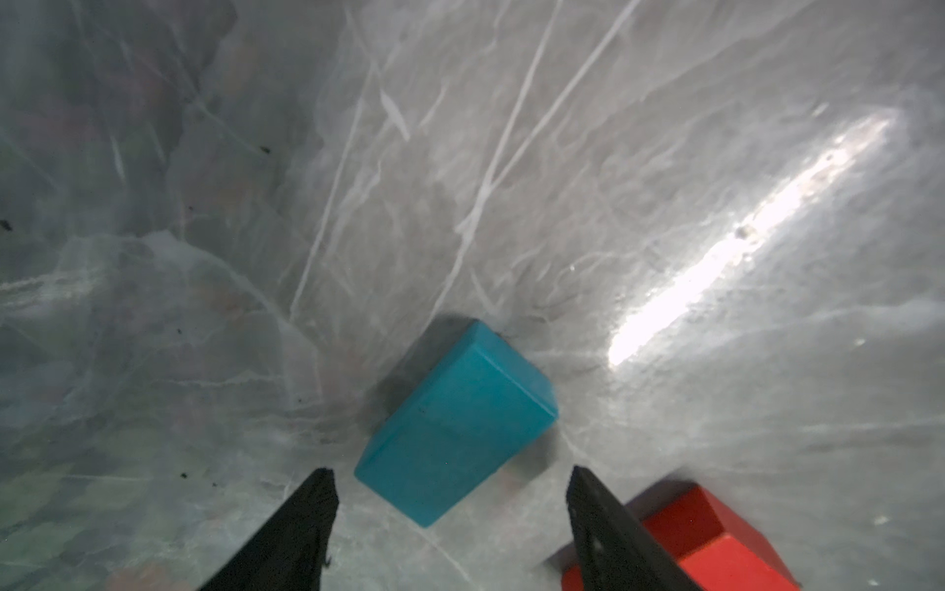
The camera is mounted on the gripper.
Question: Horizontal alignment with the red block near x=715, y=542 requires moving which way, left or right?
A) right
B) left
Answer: A)

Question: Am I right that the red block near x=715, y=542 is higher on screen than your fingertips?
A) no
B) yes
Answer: A)

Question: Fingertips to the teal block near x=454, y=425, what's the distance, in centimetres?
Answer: 1.8 centimetres

